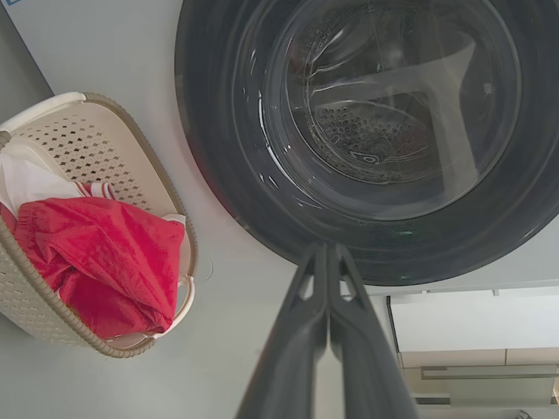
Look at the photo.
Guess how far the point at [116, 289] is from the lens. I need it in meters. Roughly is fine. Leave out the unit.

0.41

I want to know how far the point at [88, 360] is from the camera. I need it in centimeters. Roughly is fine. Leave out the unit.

52

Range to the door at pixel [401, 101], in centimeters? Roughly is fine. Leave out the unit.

43

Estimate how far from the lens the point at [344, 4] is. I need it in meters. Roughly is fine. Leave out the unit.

0.38

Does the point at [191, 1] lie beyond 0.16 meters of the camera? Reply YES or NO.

YES.

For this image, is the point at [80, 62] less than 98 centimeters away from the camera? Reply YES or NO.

YES.

